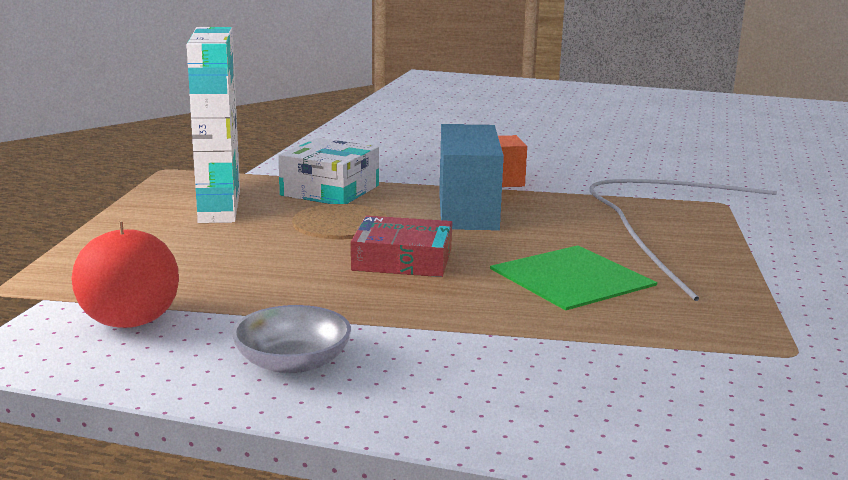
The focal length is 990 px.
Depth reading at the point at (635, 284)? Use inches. 33.8 in.
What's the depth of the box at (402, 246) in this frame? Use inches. 34.1 in.
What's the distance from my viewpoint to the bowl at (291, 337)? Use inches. 29.3 in.
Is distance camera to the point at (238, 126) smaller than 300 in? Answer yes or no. Yes.
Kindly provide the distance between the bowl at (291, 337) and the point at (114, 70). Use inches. 150.7 in.
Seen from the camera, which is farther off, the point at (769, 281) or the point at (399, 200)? The point at (399, 200).
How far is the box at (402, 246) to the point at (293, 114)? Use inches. 150.3 in.
